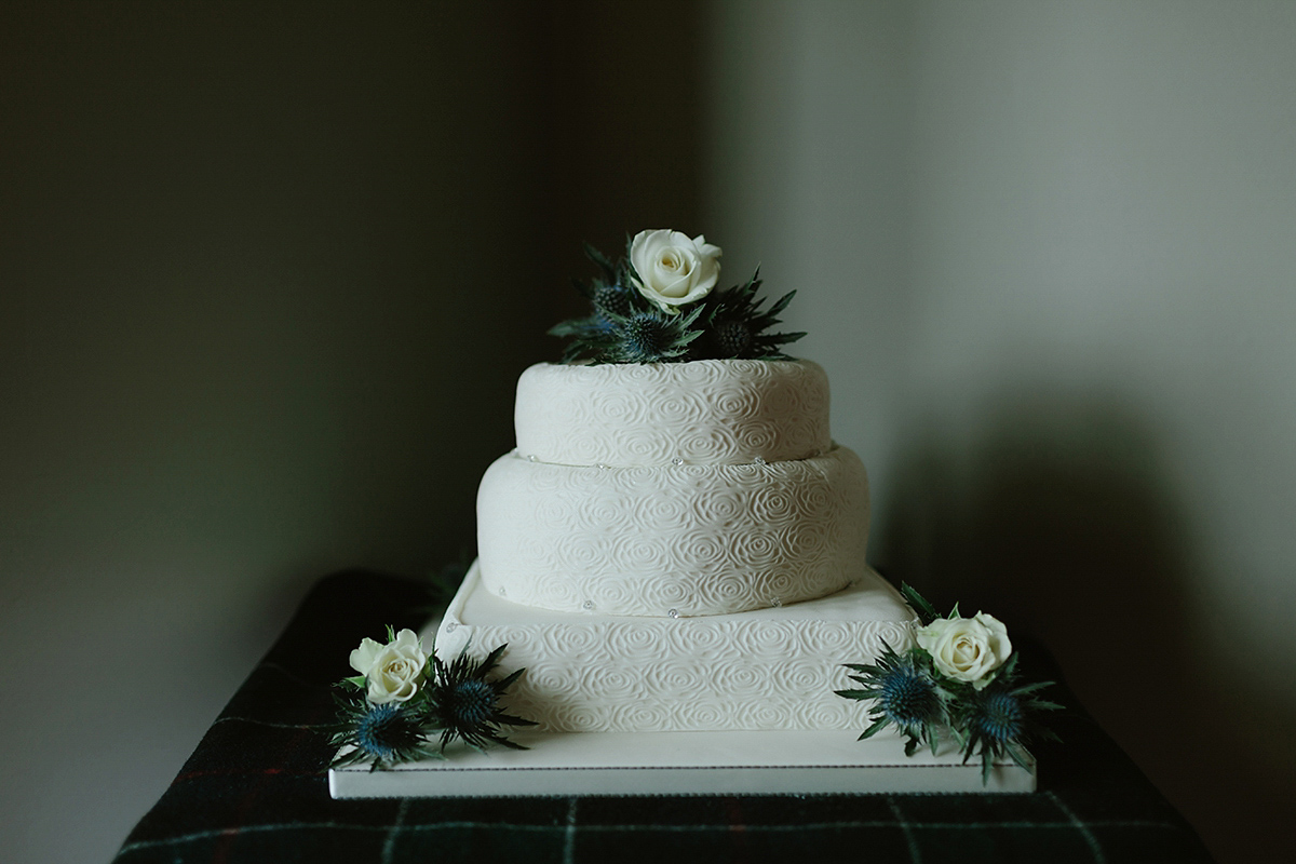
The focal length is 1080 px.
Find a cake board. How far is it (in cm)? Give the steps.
Location: (682, 766)
Opposite edges: (329, 771), (1035, 777)
Size in pixels = √((1035 − 329)² + (777 − 771)²) = 706 px
Physical size ≈ 34.6 cm
Depth = focal length × physical size / size in pixels = 1080 × 34.6 / 706 = 52.9 cm
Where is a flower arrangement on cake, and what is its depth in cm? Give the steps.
Location: (672, 307)
Opposite edges: (552, 328), (804, 333)
Size in pixels = √((804 − 552)² + (333 − 328)²) = 252 px
Physical size ≈ 14.1 cm
Depth = focal length × physical size / size in pixels = 1080 × 14.1 / 252 = 60.4 cm
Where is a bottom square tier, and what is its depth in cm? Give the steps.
Location: (686, 662)
Opposite edges: (426, 638), (907, 647)
Size in pixels = √((907 − 426)² + (647 − 638)²) = 481 px
Physical size ≈ 25.1 cm
Depth = focal length × physical size / size in pixels = 1080 × 25.1 / 481 = 56.4 cm
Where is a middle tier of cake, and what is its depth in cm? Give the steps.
Location: (672, 532)
Opposite edges: (481, 540), (866, 528)
Size in pixels = √((866 − 481)² + (540 − 528)²) = 385 px
Physical size ≈ 20.4 cm
Depth = focal length × physical size / size in pixels = 1080 × 20.4 / 385 = 57.2 cm
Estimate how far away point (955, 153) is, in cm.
76.1
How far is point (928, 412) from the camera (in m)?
0.812
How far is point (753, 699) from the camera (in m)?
0.563
